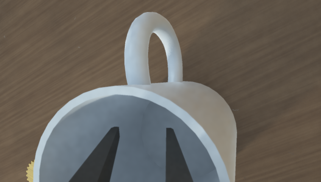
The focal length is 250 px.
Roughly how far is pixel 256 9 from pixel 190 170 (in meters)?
0.128

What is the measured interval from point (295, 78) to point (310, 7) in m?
0.048

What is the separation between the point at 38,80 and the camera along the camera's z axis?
0.238 metres

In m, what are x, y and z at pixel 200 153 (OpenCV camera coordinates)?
(0.030, 0.048, 0.190)

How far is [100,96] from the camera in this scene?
0.304ft

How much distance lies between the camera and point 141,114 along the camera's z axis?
0.199 m

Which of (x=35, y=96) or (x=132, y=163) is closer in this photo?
(x=132, y=163)

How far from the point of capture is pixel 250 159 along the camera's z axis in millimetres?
183

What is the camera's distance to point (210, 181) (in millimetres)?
166

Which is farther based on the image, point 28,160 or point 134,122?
point 28,160

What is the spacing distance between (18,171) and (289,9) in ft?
0.921

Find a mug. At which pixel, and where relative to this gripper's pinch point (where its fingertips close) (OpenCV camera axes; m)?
(143, 120), offset (-0.006, 0.006, 0.094)

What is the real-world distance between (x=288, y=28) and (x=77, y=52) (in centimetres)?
17.1

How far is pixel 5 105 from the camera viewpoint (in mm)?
252

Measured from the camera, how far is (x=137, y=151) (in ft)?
0.621

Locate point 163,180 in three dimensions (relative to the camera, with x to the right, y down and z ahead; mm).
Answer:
(2, 66, 184)

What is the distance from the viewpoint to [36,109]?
9.46 inches

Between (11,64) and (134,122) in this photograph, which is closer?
(134,122)
